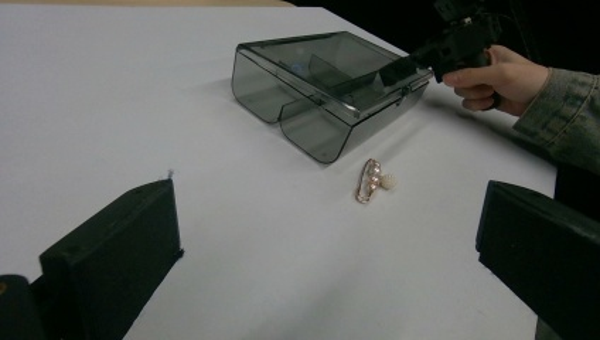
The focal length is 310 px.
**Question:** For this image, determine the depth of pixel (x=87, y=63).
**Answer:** Approximately 10.4in.

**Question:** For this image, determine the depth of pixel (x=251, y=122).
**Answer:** Approximately 10.5in.

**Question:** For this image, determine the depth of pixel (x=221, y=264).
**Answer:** Approximately 6.5in.

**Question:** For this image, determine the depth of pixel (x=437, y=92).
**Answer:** Approximately 18.1in.

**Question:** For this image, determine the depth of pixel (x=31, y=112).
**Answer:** Approximately 8.1in.

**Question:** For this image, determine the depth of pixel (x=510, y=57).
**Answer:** Approximately 13.9in.

